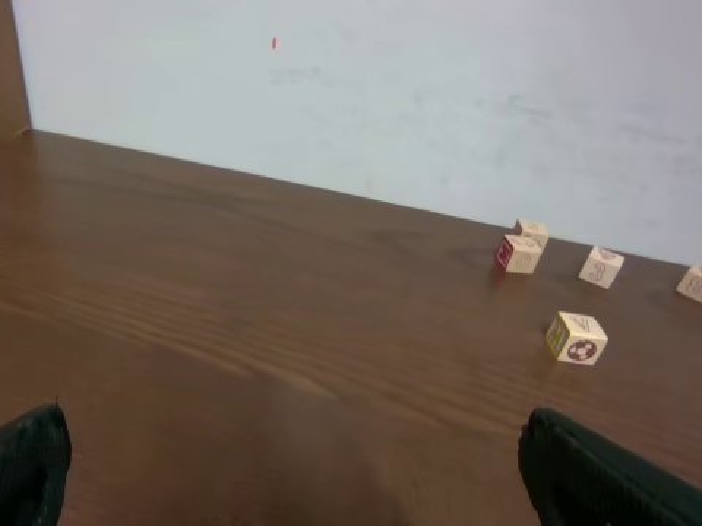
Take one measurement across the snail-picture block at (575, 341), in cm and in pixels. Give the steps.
Real size ~ 3.8 cm
Edges: (573, 361), (580, 315)
Size in the image = sqrt((580 - 573)**2 + (361 - 315)**2) = 47 px
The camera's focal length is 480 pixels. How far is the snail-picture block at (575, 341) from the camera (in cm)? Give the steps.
Depth = focal length * real size / size in the image = 480 * 3.8 / 47 = 38.8 cm
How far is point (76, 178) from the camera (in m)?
0.575
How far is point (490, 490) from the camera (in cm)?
27.9
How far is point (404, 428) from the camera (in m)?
0.311
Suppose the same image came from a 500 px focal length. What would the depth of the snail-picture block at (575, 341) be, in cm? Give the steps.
Depth = focal length * real size / size in the image = 500 * 3.8 / 47 = 40.4 cm
